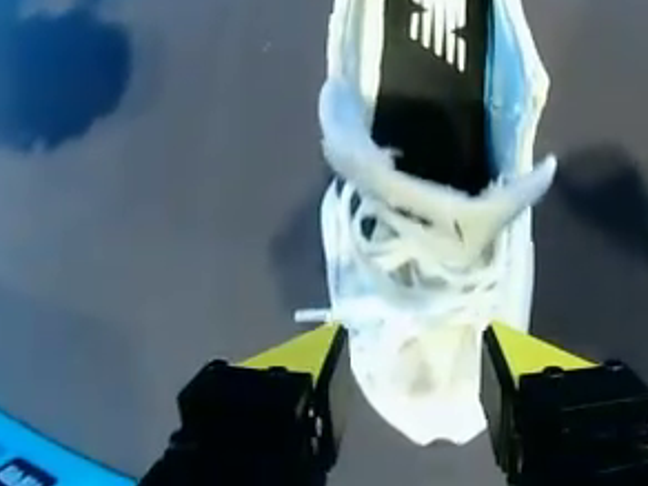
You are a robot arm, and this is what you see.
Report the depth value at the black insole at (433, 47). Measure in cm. I'd say 20.1 cm.
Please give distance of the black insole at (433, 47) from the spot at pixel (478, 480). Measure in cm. Estimated: 26.9 cm.
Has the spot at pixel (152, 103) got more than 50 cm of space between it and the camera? No
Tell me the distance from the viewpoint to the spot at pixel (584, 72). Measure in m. It's roughly 0.224 m from the lens.
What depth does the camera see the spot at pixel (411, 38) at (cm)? I'd estimate 20.2 cm.
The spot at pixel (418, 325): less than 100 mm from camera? No
